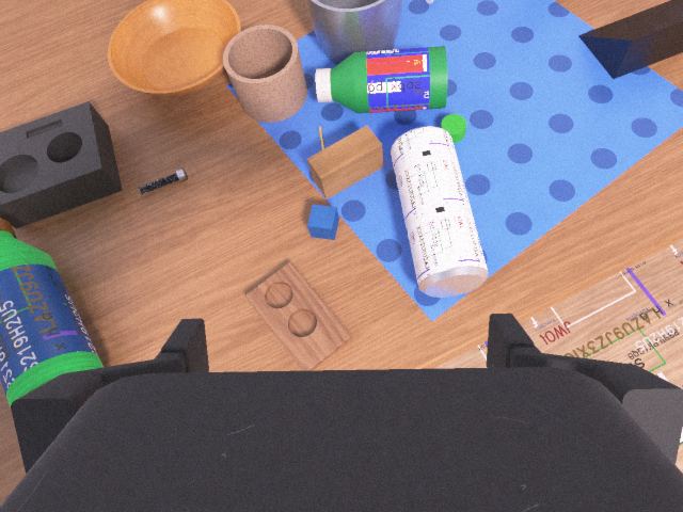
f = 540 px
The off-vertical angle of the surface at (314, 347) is 90 deg.
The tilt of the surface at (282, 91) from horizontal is 89 deg.
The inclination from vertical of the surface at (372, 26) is 3 deg.
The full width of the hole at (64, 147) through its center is 3.3 centimeters.
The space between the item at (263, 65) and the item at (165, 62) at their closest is 0.4 centimeters.
